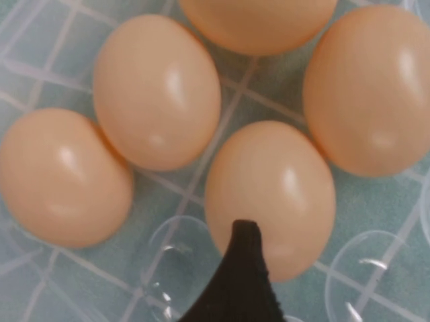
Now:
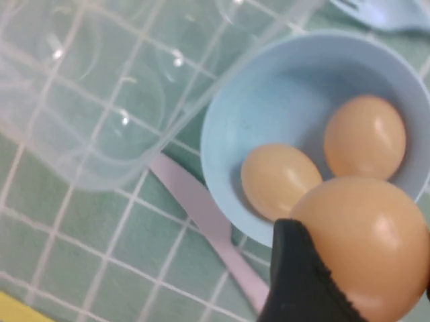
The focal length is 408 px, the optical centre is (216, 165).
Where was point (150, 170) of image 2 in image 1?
out of view
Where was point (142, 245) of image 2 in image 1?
out of view
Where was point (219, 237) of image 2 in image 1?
out of view
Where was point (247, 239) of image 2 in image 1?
out of view
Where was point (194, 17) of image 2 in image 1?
out of view
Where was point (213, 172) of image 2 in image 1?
out of view
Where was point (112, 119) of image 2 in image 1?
out of view
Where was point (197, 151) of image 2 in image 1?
out of view
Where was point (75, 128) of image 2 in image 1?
out of view
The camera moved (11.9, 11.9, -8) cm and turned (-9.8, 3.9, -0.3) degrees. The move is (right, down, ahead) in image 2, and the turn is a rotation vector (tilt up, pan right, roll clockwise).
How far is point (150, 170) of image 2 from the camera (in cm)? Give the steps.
Same point in image 1: out of view, so can't triangulate
Depth ≈ 27.9 cm
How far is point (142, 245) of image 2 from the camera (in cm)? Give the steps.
Same point in image 1: out of view, so can't triangulate
Depth ≈ 29.1 cm
